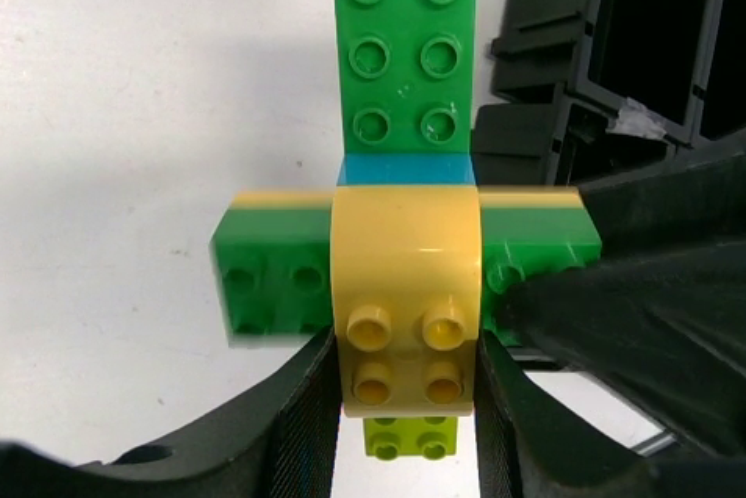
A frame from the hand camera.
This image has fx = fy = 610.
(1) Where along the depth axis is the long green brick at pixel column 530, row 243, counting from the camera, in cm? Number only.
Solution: 14.7
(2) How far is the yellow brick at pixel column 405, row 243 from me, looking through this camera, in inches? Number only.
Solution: 5.0
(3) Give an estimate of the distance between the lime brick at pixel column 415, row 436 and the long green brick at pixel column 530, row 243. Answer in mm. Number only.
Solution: 81
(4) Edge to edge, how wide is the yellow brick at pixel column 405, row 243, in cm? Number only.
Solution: 3.1
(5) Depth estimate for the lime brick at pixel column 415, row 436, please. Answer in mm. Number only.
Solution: 193
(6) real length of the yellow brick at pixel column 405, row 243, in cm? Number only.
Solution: 5.5
